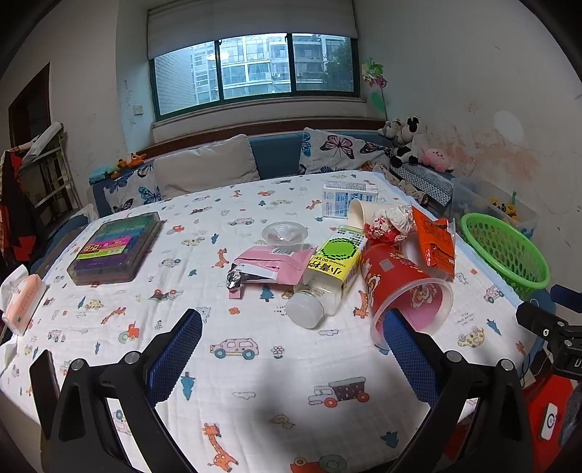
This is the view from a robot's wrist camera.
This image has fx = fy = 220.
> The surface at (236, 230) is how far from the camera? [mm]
Close to 430 millimetres.
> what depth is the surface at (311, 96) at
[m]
I'd estimate 1.737 metres.
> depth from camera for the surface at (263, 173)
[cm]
The depth is 131.9 centimetres.
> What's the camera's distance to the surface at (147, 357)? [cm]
6.4 centimetres.
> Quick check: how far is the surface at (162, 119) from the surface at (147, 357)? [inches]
About 92.5 inches.
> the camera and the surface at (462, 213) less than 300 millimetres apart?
No
